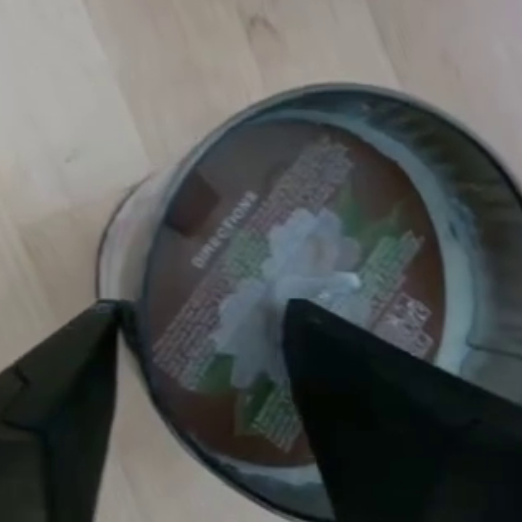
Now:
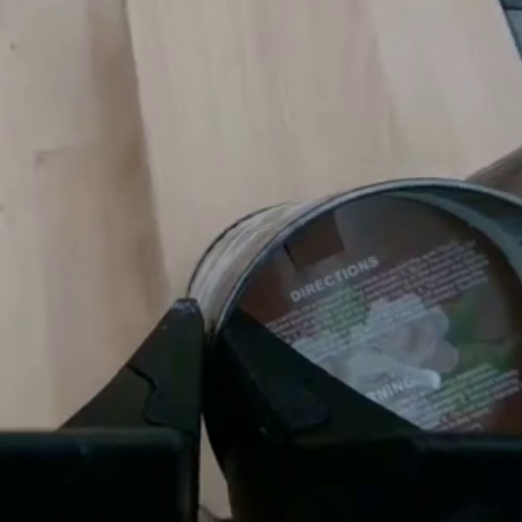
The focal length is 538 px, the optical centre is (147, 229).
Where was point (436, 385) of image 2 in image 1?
moved
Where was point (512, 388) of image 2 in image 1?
moved
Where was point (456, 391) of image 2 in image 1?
moved
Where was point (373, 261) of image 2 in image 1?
moved
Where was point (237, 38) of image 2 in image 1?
out of view
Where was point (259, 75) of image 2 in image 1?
out of view
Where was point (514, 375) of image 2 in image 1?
moved
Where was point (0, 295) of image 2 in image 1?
out of view
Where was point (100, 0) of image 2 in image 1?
out of view
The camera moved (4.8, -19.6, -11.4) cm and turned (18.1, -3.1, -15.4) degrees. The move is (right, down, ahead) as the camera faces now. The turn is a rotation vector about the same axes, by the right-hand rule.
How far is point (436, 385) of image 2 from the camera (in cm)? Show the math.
In image 1: it moved, so can't triangulate
Depth ~ 11.2 cm
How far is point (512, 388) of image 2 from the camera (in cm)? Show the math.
In image 1: it moved, so can't triangulate
Depth ~ 11.4 cm
